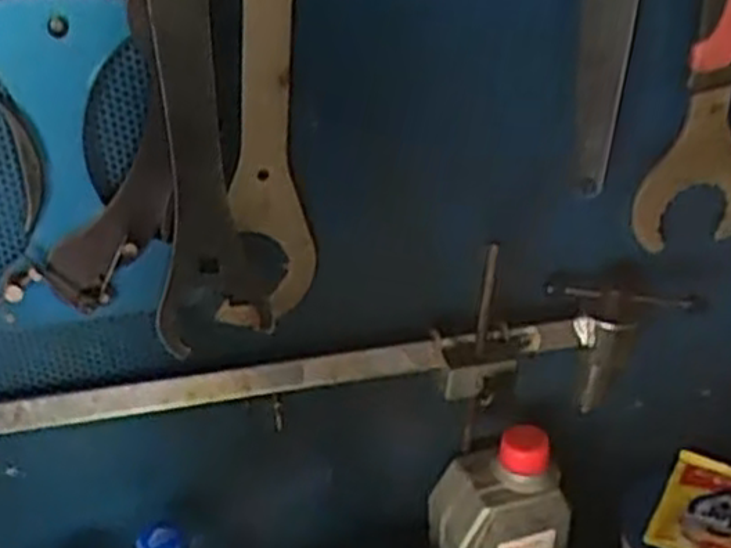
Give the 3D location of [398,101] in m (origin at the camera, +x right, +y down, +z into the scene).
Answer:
(0.020, -0.109, 0.621)

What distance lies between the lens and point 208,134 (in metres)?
0.488

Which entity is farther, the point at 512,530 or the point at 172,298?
the point at 512,530

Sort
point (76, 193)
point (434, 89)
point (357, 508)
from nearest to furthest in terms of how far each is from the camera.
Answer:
1. point (76, 193)
2. point (434, 89)
3. point (357, 508)

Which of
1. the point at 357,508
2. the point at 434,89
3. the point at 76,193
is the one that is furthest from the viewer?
the point at 357,508

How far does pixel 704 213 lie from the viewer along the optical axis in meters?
0.611

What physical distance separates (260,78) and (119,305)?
0.148 meters

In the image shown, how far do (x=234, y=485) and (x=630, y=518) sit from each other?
316 mm

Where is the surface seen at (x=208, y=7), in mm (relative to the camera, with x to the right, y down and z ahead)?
(-75, -126, 458)

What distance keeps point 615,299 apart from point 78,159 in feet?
1.090

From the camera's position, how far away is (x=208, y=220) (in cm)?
51.1

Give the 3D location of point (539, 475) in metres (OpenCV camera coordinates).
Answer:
(0.109, 0.128, 0.627)

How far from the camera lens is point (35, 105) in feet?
1.527

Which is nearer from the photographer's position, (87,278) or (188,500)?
(87,278)

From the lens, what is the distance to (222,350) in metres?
0.570

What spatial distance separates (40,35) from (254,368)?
0.225m

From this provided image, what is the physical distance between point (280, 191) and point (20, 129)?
143 mm

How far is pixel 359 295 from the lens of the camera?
753 mm

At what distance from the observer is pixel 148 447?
23.07 inches

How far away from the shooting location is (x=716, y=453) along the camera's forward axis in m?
0.720

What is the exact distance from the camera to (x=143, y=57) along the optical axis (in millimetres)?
476

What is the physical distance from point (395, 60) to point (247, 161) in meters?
0.110

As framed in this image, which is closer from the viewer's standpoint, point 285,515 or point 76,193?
point 76,193
